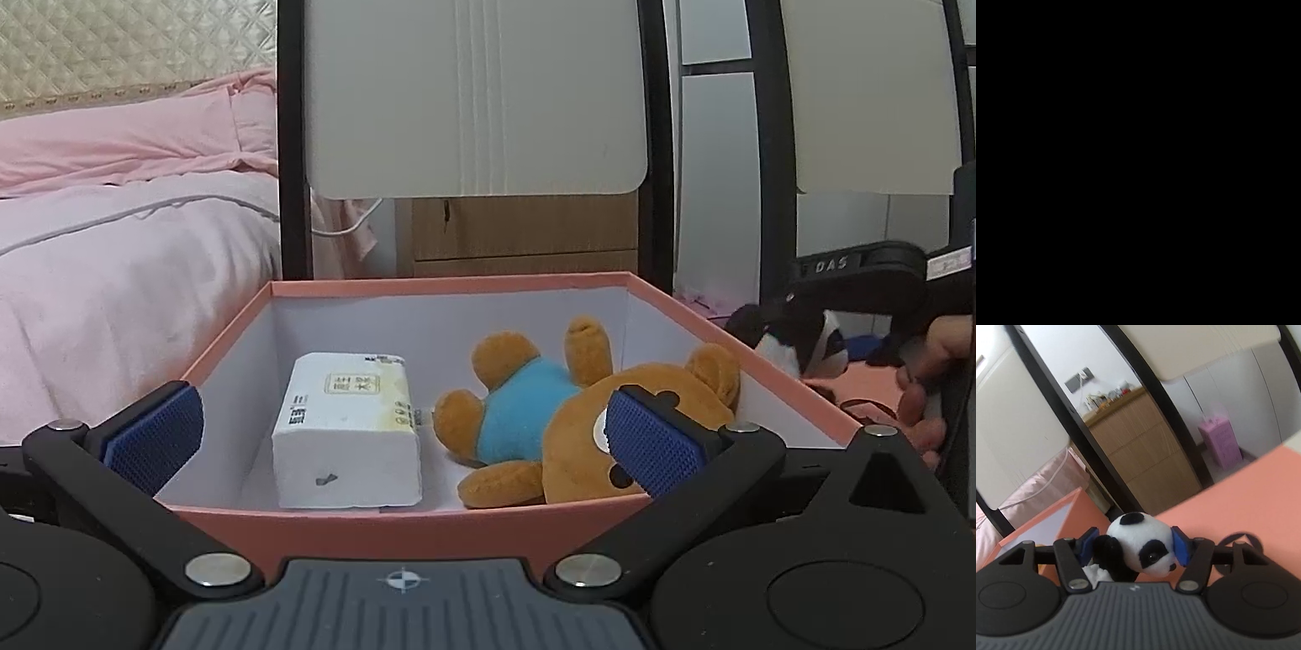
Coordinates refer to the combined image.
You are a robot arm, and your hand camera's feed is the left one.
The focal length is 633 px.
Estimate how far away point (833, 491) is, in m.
0.07
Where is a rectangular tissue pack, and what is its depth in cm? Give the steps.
Pixel: (351, 431)
Edges: (272, 432), (416, 428)
Span in the image = √((416 − 272)² + (432 − 428)²) = 144 px
True span ≈ 8.5 cm
Distance = focal length × true span ÷ span in the image = 633 × 8.5 ÷ 144 = 37.4 cm
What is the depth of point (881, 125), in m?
0.52
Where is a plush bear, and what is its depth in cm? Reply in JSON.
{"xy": [544, 423], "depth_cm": 37.7}
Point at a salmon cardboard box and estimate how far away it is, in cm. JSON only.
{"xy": [773, 379], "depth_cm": 27.8}
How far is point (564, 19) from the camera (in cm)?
50.9
